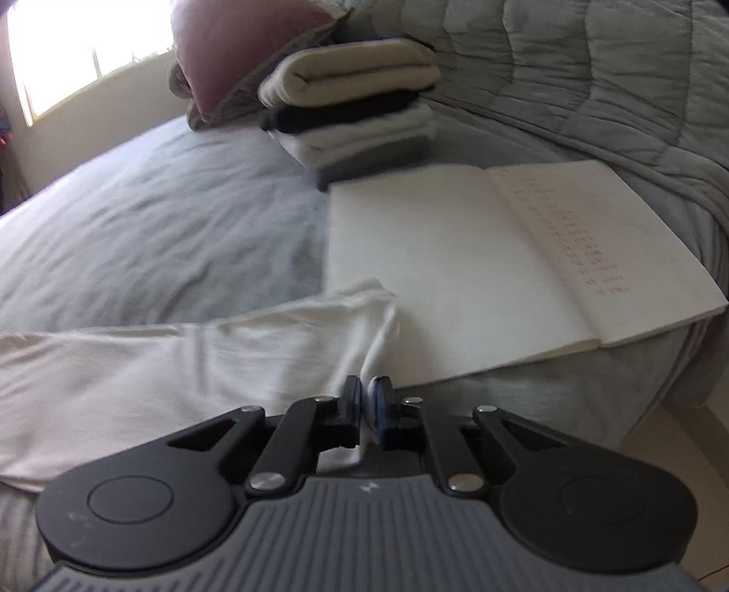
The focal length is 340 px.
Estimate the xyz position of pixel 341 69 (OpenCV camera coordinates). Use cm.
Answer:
(-2.8, -23.7, 28.5)

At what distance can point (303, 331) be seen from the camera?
0.192 meters

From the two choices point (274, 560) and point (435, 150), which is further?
point (435, 150)

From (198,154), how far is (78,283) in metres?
0.384

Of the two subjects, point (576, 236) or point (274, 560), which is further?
point (576, 236)

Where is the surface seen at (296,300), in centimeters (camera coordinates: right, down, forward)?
(-4.7, -0.2, 22.0)

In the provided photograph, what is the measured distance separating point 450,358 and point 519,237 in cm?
11.9

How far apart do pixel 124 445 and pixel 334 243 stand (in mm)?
204

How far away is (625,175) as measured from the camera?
0.904ft

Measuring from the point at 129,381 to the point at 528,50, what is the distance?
58.5 cm

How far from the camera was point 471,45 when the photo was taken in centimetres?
42.1

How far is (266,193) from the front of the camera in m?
0.374

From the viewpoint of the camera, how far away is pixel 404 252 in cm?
23.4

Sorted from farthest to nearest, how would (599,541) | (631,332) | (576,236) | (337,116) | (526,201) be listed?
(337,116)
(526,201)
(576,236)
(631,332)
(599,541)

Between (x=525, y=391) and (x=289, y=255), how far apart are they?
19.5cm

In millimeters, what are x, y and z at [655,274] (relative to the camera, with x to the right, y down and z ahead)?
(220, -22, 191)

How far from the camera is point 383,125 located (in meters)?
0.340

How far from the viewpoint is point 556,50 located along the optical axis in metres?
0.301

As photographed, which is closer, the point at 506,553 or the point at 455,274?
the point at 506,553

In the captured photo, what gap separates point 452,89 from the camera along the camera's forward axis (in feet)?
1.614

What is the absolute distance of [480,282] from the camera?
201 millimetres

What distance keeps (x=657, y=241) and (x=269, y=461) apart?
0.324 meters

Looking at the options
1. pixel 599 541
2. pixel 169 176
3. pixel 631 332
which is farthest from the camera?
pixel 169 176
